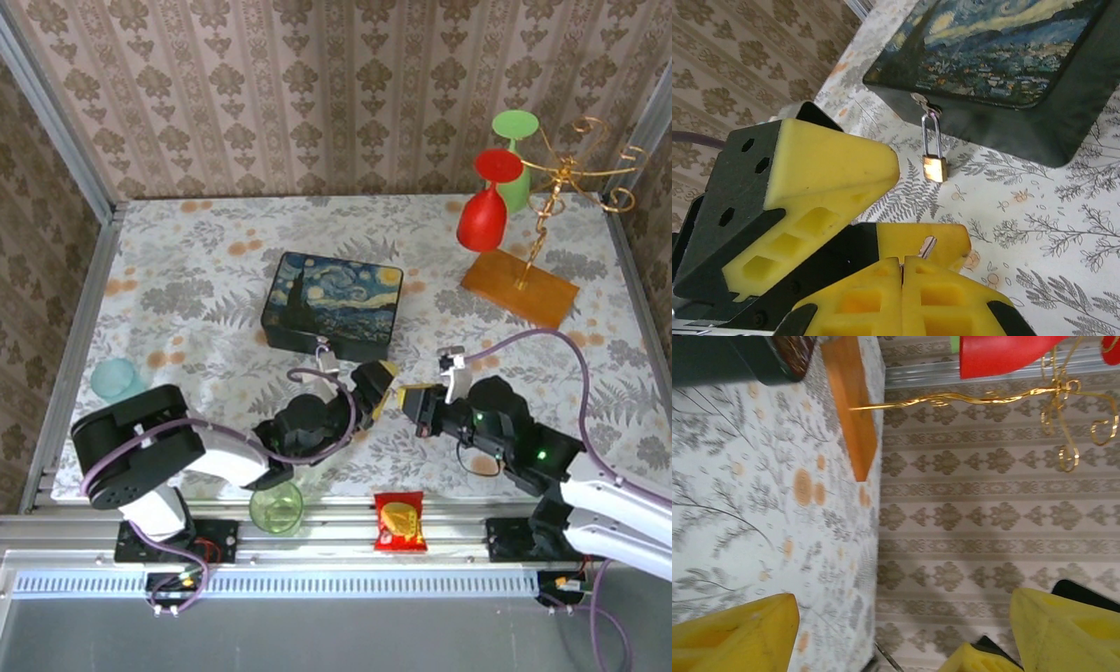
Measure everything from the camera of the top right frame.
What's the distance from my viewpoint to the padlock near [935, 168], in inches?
11.4 in
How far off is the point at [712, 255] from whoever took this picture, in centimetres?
6.8 cm
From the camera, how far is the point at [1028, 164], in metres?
0.246 m
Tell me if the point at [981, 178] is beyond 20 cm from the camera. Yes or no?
yes
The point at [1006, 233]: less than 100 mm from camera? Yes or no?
no
